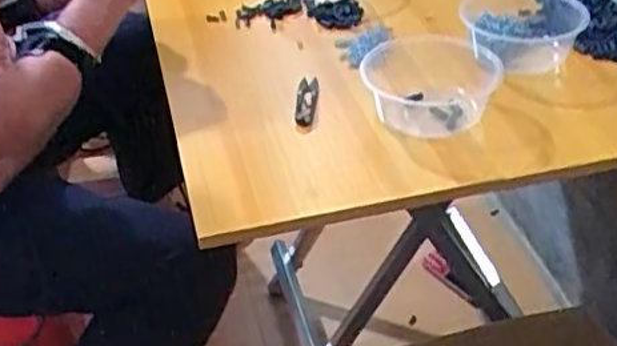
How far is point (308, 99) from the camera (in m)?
0.89
